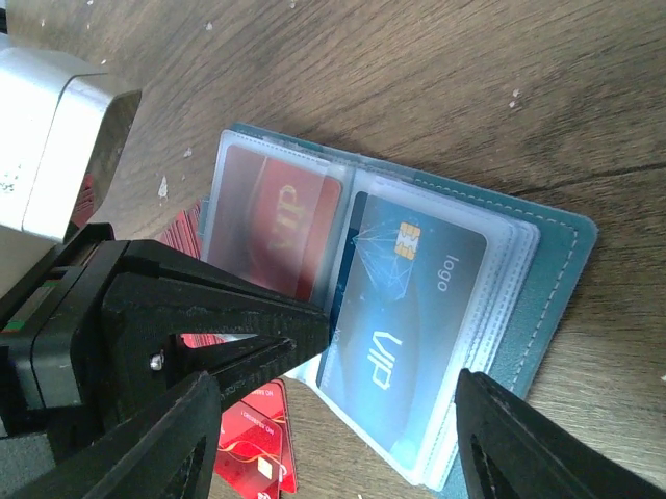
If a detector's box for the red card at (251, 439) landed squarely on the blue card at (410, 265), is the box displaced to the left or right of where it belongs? Right.
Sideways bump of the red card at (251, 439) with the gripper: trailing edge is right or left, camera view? Right.
